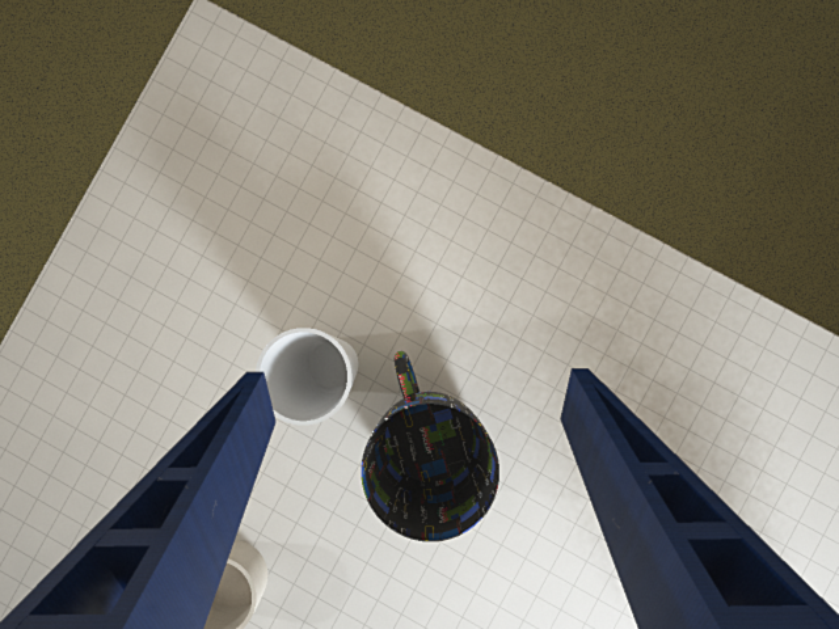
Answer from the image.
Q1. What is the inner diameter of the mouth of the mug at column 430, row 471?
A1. 3.7in

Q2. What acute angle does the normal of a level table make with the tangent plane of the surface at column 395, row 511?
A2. 1 deg

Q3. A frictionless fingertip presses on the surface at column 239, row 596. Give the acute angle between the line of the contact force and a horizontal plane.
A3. 90 deg

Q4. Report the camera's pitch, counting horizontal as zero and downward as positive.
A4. 88 deg

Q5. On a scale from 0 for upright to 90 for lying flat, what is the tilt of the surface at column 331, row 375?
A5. 90 deg

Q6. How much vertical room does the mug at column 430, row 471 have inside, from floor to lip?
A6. 3.6in

